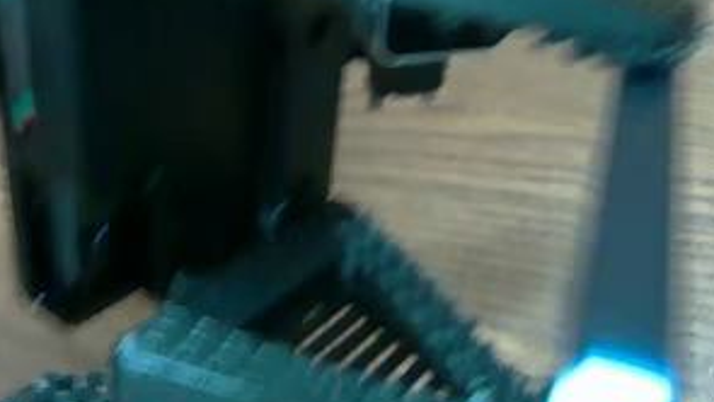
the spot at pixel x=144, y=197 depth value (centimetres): 14.3
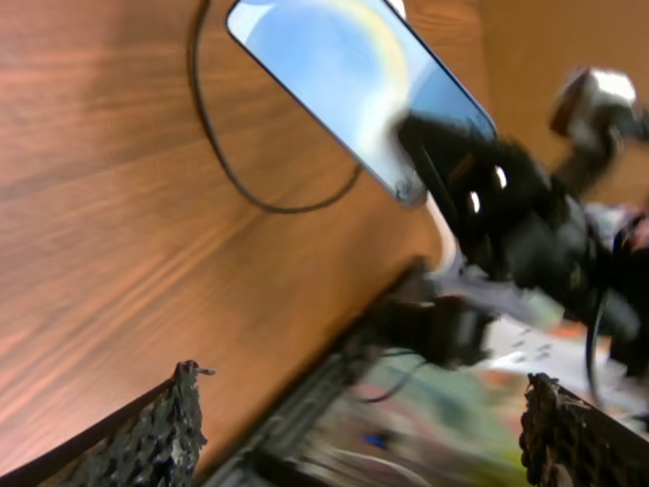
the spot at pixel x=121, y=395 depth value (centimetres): 37.1
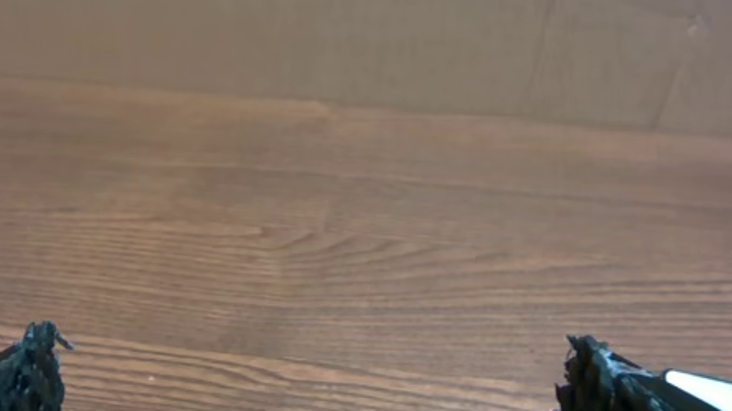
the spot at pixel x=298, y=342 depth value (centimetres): 31.7
